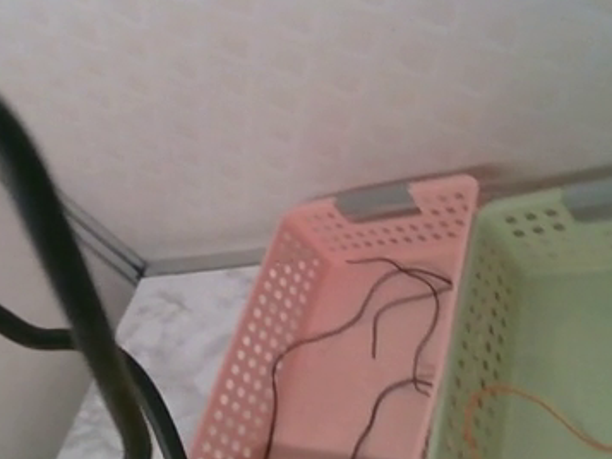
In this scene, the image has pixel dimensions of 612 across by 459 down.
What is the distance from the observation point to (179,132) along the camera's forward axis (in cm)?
68.4

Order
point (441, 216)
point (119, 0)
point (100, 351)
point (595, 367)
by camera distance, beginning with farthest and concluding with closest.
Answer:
point (441, 216) → point (119, 0) → point (595, 367) → point (100, 351)

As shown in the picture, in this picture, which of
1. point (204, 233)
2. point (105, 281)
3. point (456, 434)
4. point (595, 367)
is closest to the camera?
point (456, 434)

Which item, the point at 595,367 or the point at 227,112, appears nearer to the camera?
the point at 595,367

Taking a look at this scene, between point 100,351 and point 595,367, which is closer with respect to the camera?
point 100,351

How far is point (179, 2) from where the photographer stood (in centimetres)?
53.2

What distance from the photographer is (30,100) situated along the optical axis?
0.711 metres

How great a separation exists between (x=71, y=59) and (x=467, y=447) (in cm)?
48.2

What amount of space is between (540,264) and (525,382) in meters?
0.098

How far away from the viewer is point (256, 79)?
1.919 ft

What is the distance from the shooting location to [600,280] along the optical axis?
54.2 cm

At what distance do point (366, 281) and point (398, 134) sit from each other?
15.5cm

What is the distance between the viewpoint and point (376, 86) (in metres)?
0.555

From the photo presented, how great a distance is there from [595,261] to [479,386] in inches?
5.39

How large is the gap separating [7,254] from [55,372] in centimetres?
17.4

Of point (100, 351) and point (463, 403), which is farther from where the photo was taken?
point (463, 403)

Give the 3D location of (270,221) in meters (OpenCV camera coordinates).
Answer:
(-0.043, -0.009, 0.783)

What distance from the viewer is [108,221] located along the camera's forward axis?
911 millimetres

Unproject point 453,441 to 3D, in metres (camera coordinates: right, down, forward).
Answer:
(0.096, 0.140, 0.459)

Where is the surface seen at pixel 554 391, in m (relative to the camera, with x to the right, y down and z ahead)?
(0.176, 0.117, 0.509)

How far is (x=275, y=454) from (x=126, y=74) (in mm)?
379

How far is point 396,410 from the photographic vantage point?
0.568 metres

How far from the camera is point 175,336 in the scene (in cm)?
80.7
